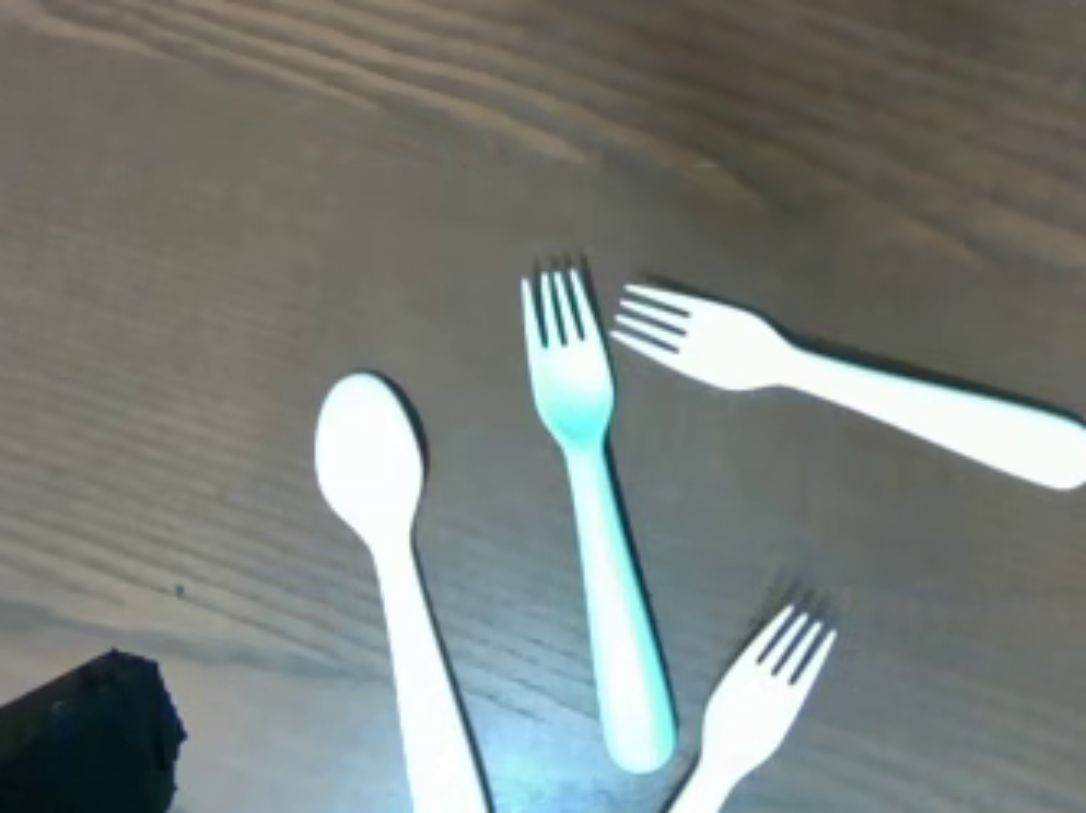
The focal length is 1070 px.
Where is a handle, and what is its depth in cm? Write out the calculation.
Pixel: (638, 716)
Endpoints: (593, 449), (647, 772)
Apparent size = sqrt((647 - 593)^2 + (772 - 449)^2) = 327 px
True size ≈ 10.3 cm
Depth = focal length * true size / apparent size = 1070 * 10.3 / 327 = 33.7 cm
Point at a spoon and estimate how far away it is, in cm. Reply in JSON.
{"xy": [369, 454], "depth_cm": 34.8}
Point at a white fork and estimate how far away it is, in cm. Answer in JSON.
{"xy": [720, 342], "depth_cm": 35.0}
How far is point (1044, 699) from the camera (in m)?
0.339
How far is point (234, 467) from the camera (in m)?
0.351
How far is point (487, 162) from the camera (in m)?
0.361
